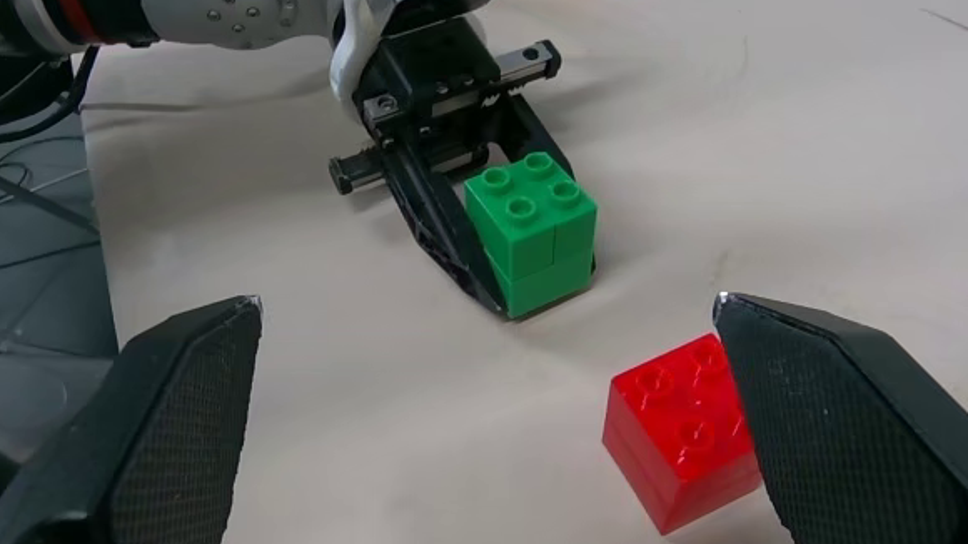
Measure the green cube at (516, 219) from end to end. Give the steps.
Physical span ≈ 3.5 cm
Edges: (479, 233), (585, 194)
Span in the image = √((585 − 479)² + (233 − 194)²) = 113 px
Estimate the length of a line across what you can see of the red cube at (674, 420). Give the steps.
Physical span ≈ 4.1 cm
Edges: (647, 361), (715, 508)
Span in the image = √((715 − 647)² + (508 − 361)²) = 162 px
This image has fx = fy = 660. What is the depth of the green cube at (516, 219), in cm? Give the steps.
Depth = focal length × physical span ÷ span in the image = 660 × 3.5 ÷ 113 = 20.4 cm
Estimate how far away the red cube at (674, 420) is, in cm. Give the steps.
Depth = focal length × physical span ÷ span in the image = 660 × 4.1 ÷ 162 = 16.7 cm
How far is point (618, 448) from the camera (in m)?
0.177
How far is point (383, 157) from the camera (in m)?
0.246
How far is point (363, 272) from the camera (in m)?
0.246
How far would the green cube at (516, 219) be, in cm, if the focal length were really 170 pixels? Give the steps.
Depth = focal length × physical span ÷ span in the image = 170 × 3.5 ÷ 113 = 5.3 cm
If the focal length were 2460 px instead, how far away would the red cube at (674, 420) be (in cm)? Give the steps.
Depth = focal length × physical span ÷ span in the image = 2460 × 4.1 ÷ 162 = 62.3 cm
